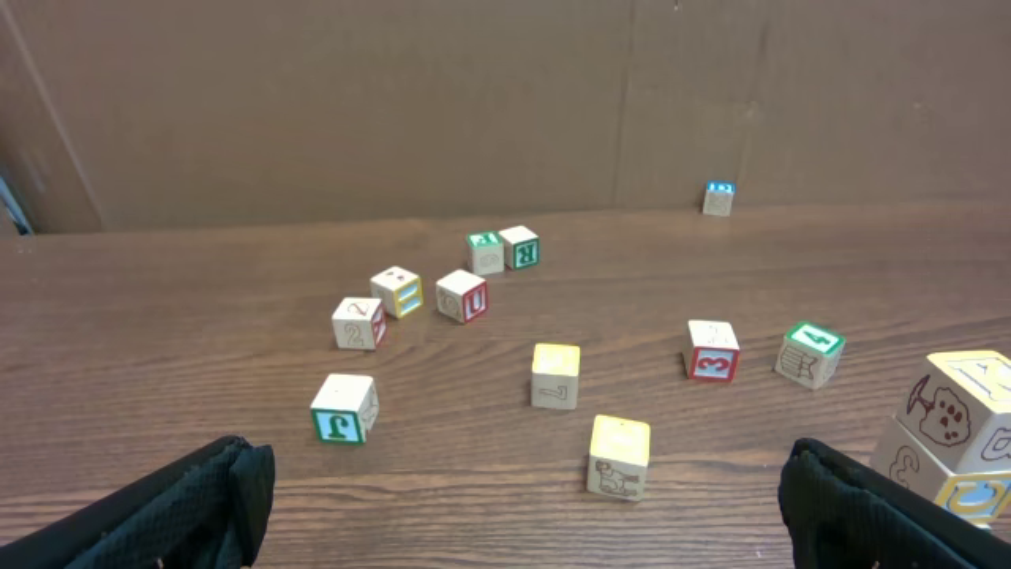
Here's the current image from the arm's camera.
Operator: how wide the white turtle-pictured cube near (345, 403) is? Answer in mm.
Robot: Roughly 40 millimeters.
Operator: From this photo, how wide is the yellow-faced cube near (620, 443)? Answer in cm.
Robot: Roughly 3.0 centimeters.
